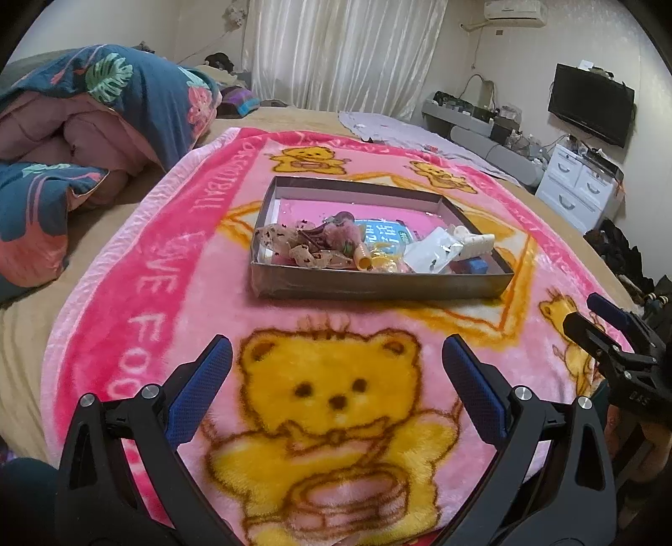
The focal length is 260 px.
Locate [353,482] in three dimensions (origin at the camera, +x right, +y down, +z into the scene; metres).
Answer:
(0.012, 0.140, 0.126)

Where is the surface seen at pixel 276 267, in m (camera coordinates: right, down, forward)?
(-0.049, 0.000, 0.213)

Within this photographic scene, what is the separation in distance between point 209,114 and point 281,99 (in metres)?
2.260

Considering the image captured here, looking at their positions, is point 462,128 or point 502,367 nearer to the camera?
point 502,367

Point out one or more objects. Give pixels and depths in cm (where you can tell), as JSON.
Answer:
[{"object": "cream hair clip", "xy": [475, 246], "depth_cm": 28.3}, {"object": "shallow grey tray", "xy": [378, 286], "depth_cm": 23.6}, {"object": "pink blanket", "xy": [139, 303], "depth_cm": 19.9}, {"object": "clear packet", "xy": [433, 252]}, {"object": "folded floral quilt", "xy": [105, 105]}, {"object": "orange coiled band", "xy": [363, 258]}]

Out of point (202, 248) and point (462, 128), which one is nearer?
point (202, 248)

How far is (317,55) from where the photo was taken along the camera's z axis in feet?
6.412

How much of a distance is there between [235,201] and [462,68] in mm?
3393

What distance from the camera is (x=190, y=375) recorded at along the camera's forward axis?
0.247 ft

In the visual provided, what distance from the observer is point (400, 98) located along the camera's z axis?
240.9cm

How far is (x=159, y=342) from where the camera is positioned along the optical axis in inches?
6.85

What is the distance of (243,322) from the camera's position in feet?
0.682

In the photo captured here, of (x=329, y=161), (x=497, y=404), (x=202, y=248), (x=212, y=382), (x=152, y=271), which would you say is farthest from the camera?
(x=329, y=161)

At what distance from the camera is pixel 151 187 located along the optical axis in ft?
1.370

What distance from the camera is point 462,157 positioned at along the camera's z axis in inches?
35.90

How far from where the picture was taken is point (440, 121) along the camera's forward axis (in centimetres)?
242.9

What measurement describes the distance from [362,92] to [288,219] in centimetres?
269.7

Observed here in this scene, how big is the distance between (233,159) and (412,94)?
2779 mm
